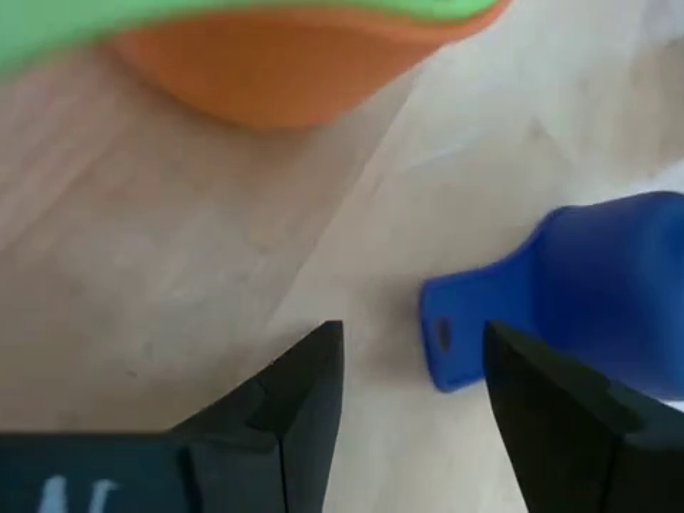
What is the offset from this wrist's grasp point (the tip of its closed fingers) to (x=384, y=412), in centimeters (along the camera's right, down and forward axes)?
(-0.6, 1.9, 0.5)

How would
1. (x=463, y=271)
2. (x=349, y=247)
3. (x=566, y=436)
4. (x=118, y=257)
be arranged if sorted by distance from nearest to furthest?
(x=566, y=436)
(x=118, y=257)
(x=349, y=247)
(x=463, y=271)

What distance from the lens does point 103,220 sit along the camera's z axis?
0.289 feet

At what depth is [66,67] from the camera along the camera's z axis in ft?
0.29

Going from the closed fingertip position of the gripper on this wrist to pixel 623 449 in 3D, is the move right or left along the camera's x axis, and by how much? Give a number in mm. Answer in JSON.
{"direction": "right", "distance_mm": 18}

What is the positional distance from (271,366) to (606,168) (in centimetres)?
18.2

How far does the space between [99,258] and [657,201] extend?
154 mm

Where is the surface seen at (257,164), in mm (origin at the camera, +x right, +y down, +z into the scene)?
(-19, -21, 107)

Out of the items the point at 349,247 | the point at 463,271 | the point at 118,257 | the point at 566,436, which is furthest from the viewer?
the point at 463,271

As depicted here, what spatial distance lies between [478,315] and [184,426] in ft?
0.31

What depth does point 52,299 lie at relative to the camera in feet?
0.27

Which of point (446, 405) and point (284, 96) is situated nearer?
point (284, 96)

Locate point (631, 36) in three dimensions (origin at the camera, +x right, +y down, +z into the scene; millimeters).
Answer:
(154, -117, 236)

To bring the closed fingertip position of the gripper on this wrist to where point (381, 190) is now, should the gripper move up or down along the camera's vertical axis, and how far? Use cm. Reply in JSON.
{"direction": "up", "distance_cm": 3.7}

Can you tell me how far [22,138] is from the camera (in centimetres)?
8.4

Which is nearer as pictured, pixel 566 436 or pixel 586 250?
pixel 566 436

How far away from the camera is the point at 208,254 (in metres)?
0.10

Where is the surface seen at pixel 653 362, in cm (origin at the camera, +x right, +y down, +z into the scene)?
(9.1, 3.1, 12.9)

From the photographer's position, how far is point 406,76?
0.456ft

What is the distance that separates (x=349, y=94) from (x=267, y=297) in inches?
1.82

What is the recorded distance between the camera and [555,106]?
0.18 metres

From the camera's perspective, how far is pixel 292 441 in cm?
6.4

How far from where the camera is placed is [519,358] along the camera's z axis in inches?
3.28

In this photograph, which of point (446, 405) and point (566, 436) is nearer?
point (566, 436)

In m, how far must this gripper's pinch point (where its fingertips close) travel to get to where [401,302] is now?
0.02

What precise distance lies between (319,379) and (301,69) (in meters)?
0.05
